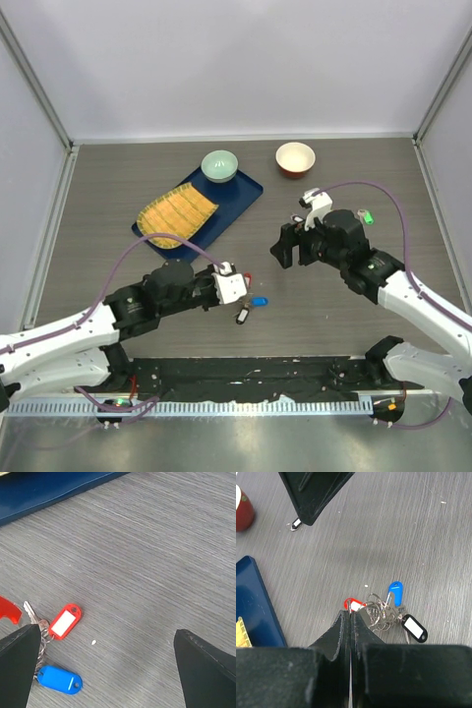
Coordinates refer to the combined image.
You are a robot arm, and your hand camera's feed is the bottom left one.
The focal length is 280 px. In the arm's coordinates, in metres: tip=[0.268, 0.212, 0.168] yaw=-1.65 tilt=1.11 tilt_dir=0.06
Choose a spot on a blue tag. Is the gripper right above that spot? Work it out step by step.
Blue tag: at (58, 681)
Where the gripper would land: (145, 648)
Gap right in the image ≈ -0.091 m
Gap up in the image ≈ -0.034 m
Image right, in the arm's axes = (cos(yaw), sin(yaw)) = (cos(-1.65), sin(-1.65)) = (-0.079, -0.997)
Image up, in the arm's axes = (-sin(yaw), cos(yaw)) = (0.997, -0.079)
Move = gap right × image right + gap up × image up = -0.091 × (-0.079, -0.997) + (-0.034) × (0.997, -0.079) = (-0.027, 0.093) m
Goal = tip + move = (0.268, 0.212) + (-0.027, 0.093) = (0.241, 0.305) m
Distance to move = √((-0.027)² + 0.093²) = 0.097 m
Lined up (within 0.02 m)? 0.097 ≥ 0.02, so no
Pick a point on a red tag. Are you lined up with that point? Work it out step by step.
Red tag: at (64, 621)
Where the gripper would land: (145, 648)
Gap right in the image ≈ -0.089 m
Gap up in the image ≈ 0.029 m
Image right, in the arm's axes = (cos(yaw), sin(yaw)) = (cos(-1.65), sin(-1.65)) = (-0.079, -0.997)
Image up, in the arm's axes = (-sin(yaw), cos(yaw)) = (0.997, -0.079)
Move = gap right × image right + gap up × image up = -0.089 × (-0.079, -0.997) + 0.029 × (0.997, -0.079) = (0.036, 0.086) m
Goal = tip + move = (0.268, 0.212) + (0.036, 0.086) = (0.304, 0.298) m
Distance to move = √(0.036² + 0.086²) = 0.093 m
Lined up (within 0.02 m)? 0.093 ≥ 0.02, so no
